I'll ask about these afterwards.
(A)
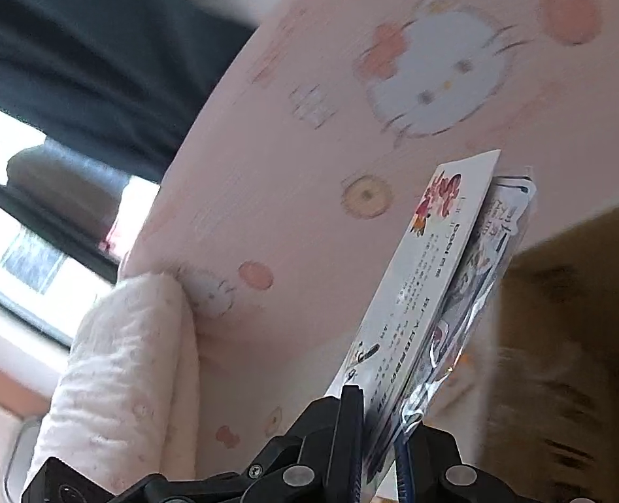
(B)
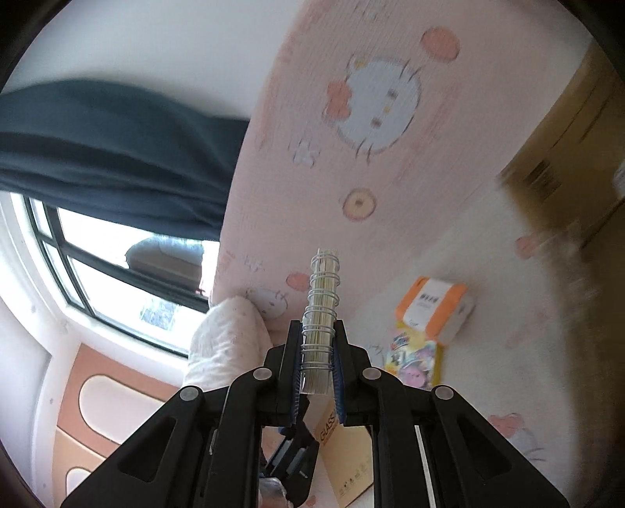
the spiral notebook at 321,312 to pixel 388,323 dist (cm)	43
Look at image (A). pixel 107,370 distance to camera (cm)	66
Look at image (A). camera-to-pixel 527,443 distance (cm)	16
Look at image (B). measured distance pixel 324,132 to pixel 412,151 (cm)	16
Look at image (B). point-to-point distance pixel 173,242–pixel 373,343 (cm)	101
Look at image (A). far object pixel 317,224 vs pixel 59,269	pixel 59,269
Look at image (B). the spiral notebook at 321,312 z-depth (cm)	12
